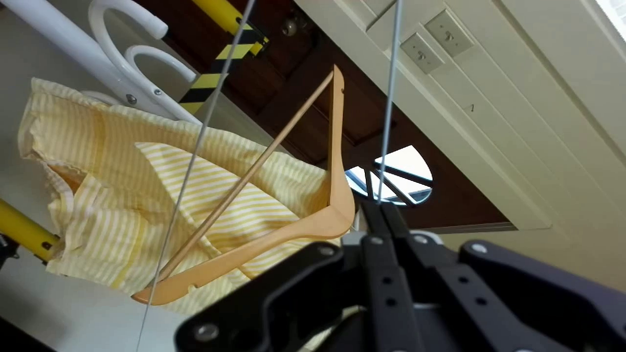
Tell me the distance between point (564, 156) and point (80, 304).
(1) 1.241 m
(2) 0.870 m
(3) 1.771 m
(3) 1.771 m
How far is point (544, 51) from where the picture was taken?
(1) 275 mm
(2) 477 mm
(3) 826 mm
(3) 826 mm
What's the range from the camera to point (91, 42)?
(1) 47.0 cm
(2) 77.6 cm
(1) 47.0 cm
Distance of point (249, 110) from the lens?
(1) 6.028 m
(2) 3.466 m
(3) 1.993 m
(3) 1.993 m
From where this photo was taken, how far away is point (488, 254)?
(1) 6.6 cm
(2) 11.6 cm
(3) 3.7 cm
(2) 11.6 cm
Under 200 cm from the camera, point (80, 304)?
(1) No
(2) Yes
(2) Yes
